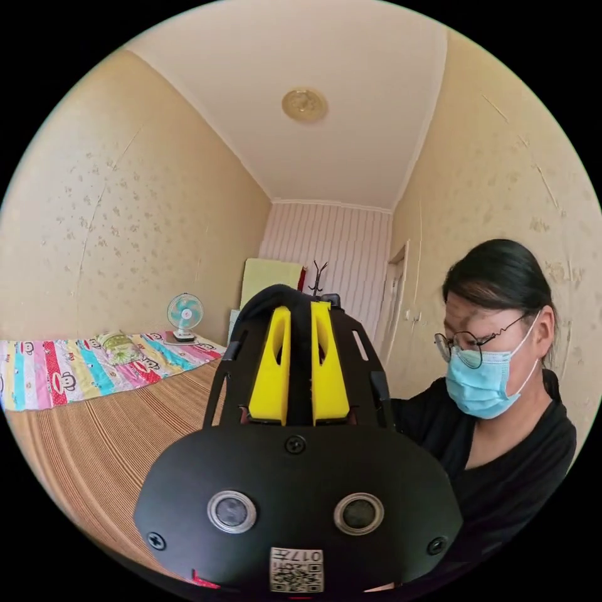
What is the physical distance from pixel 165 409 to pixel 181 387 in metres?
0.242

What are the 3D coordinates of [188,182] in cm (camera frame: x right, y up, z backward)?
(-133.6, 143.2, -146.5)

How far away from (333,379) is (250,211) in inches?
132.04

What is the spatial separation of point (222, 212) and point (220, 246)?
1.668 feet

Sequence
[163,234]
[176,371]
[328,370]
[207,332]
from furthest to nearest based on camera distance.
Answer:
[207,332] → [163,234] → [176,371] → [328,370]

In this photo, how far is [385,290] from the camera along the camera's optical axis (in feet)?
9.029

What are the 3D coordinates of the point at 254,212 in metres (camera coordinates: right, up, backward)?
(-0.918, 1.735, -2.884)

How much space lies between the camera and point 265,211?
10.522ft

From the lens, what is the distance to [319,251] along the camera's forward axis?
303.8 cm

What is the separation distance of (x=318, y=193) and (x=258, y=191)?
3.668 feet

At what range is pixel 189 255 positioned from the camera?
1.805 m

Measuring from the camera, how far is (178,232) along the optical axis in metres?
1.575

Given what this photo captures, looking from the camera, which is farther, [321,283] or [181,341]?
[321,283]

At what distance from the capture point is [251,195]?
269.7 centimetres

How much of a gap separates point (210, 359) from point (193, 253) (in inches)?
52.33

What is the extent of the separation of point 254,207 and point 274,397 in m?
3.475

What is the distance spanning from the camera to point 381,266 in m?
2.829

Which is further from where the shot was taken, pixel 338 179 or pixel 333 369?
pixel 338 179

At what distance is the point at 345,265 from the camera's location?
2930mm

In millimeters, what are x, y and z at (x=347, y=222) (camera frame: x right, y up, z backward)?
(794, 1565, -3012)

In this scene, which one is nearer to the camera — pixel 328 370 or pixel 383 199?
pixel 328 370

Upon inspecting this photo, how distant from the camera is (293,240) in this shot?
10.324ft

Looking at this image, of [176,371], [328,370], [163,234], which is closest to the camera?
[328,370]
